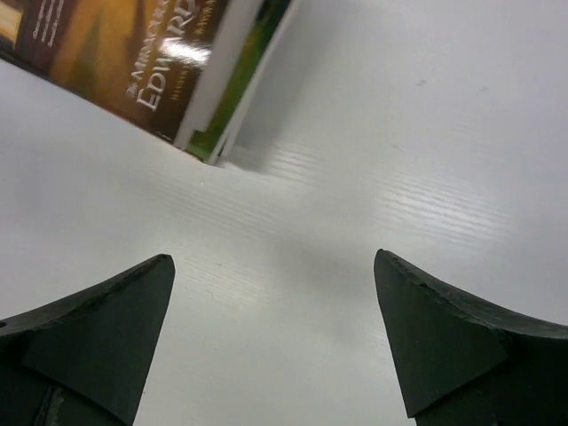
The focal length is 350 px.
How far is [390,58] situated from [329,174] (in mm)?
98

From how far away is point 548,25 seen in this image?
0.807ft

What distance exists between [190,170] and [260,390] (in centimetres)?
19.3

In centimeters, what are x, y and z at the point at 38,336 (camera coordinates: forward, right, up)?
(7.0, -5.0, -2.4)

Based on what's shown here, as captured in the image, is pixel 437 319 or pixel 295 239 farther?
pixel 295 239

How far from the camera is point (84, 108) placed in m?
0.295

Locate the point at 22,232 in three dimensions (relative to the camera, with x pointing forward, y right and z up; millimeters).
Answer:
(312, -237, -16)

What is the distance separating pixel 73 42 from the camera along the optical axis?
169 millimetres

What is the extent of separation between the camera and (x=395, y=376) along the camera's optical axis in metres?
0.279

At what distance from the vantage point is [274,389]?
0.963 feet

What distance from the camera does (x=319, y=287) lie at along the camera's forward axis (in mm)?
282

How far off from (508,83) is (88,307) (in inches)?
11.55

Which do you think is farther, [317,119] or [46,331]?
[317,119]

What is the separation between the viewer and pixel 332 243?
10.92 inches

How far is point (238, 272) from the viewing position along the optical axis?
0.949 feet

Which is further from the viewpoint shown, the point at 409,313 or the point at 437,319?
the point at 409,313

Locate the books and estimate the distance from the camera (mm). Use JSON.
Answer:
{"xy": [177, 61], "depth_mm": 161}

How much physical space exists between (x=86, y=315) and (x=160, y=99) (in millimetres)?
113
